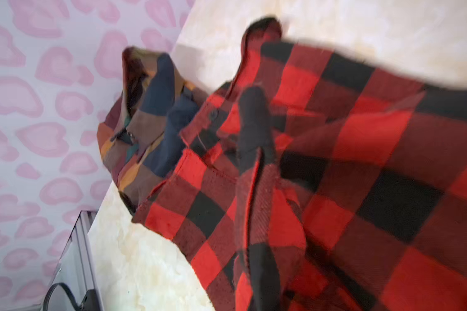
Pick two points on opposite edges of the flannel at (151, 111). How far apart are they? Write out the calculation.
Real span: about 20.4 cm
Edge pixels: (122, 199), (170, 57)
Span in the image = sqrt((170 - 122)^2 + (199 - 57)^2) = 150 px
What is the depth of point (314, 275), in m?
0.16
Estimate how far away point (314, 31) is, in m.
0.22
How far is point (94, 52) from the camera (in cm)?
40.8
